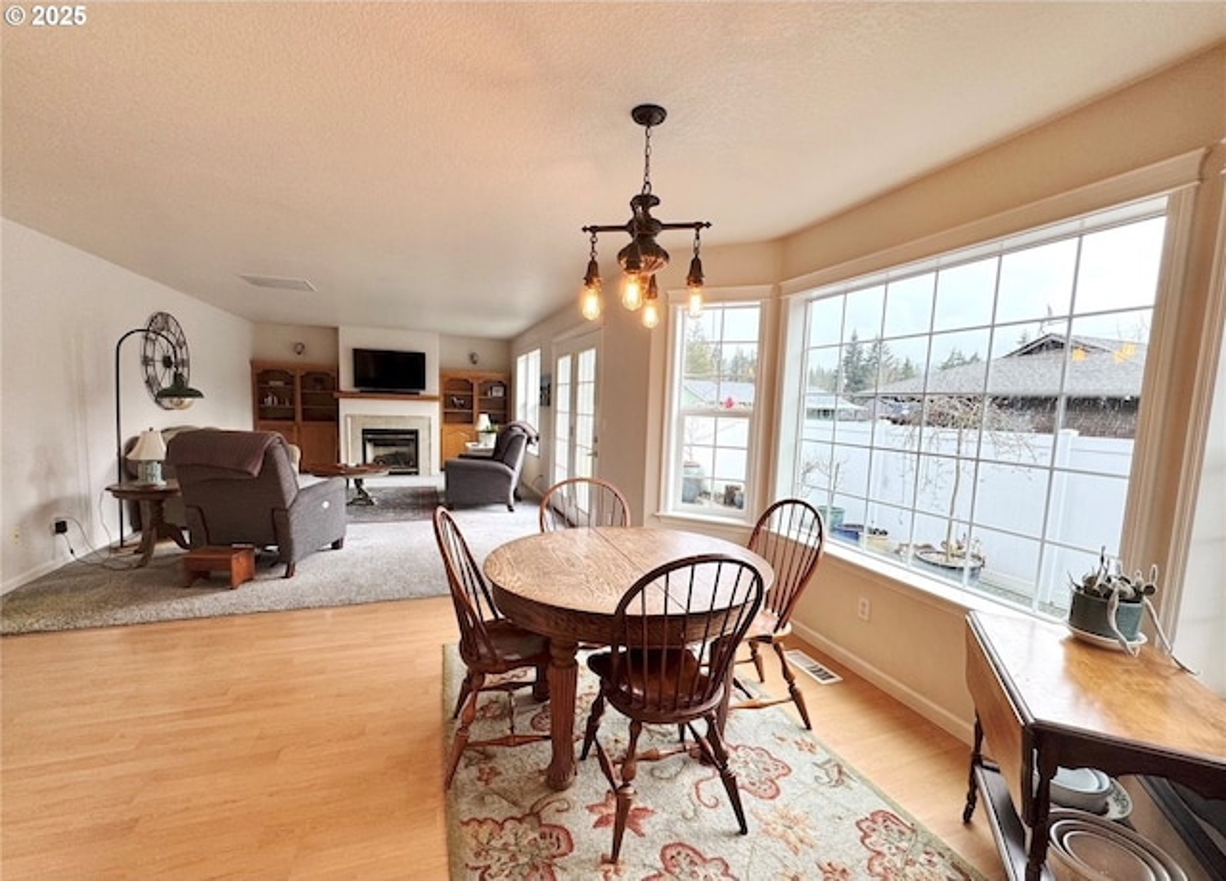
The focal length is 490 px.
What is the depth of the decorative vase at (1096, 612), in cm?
142.8
